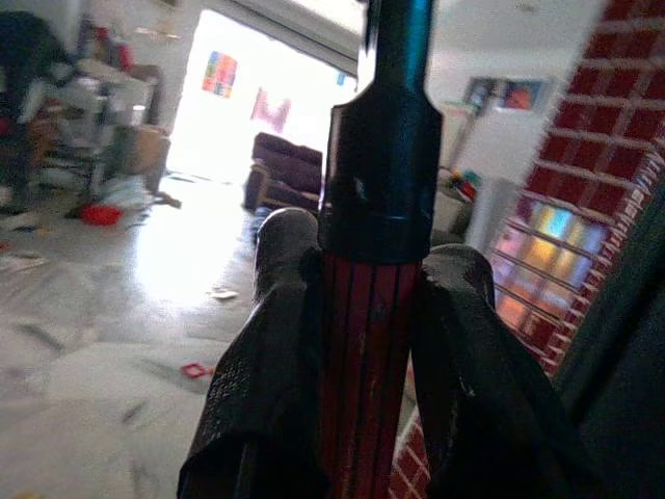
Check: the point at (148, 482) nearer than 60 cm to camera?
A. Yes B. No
B.
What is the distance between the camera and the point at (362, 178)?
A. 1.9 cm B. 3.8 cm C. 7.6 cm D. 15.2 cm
C.
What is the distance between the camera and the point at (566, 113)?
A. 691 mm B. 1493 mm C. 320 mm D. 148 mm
A.
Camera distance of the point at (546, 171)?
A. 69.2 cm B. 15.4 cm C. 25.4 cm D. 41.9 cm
A.
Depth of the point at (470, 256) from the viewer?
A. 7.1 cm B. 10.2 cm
B.
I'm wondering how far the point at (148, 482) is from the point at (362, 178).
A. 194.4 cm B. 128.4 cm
B.
